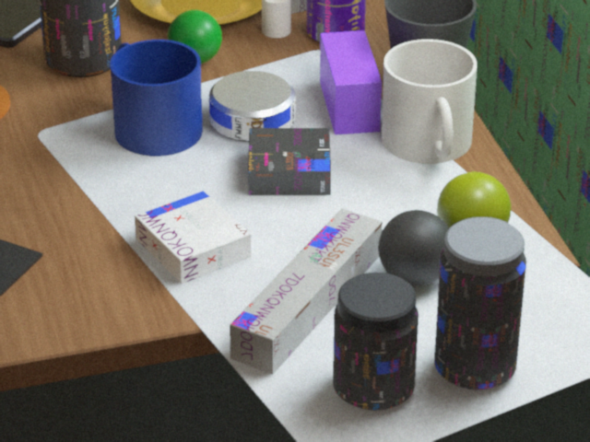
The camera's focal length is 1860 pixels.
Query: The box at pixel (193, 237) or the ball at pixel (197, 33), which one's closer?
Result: I'd say the box.
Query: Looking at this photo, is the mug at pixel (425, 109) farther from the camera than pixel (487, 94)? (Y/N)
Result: N
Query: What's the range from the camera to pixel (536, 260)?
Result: It's 1.66 m away.
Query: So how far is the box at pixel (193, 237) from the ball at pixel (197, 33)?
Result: They're about 0.33 m apart.
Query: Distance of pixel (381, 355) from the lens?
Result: Around 1.45 m.
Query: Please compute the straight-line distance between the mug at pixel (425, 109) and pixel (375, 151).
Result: Straight line: 0.08 m.
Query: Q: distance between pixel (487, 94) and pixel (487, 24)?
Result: About 0.11 m, straight-line.
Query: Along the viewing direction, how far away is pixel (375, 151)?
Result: Maybe 1.80 m.
